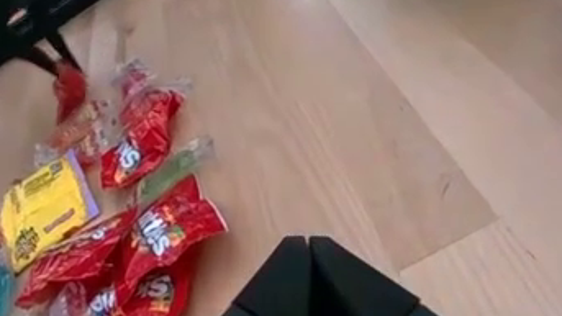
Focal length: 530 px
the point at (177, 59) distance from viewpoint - 0.462 m
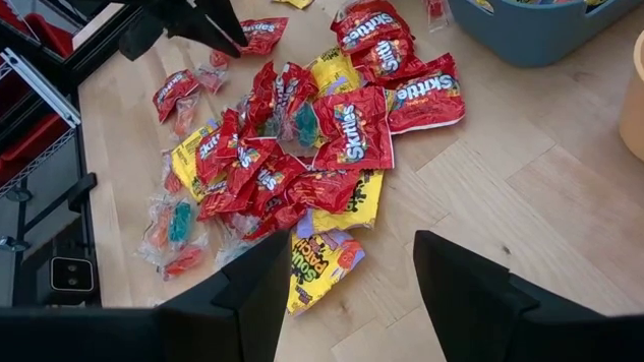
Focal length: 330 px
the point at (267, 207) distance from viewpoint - 0.315 m
